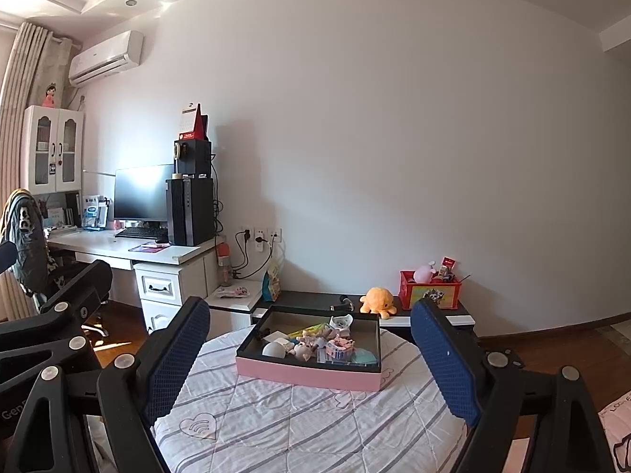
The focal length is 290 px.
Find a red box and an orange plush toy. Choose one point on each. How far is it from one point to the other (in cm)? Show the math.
Red box: at (409, 292), depth ≈ 148.9 cm
Orange plush toy: at (378, 300), depth ≈ 143.4 cm
Offset across the image ≈ 19.1 cm
Depth offset = 148.9 − 143.4 = 5.5 cm
Distance = √(offset across the image² + depth offset²) = √(19.1² + 5.5²) = 19.9 cm
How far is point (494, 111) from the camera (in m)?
1.493
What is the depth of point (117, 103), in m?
1.838
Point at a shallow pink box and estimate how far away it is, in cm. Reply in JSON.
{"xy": [354, 377], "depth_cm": 47.9}
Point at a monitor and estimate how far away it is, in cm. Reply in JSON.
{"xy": [138, 189], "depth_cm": 169.6}
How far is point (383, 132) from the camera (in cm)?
161.3
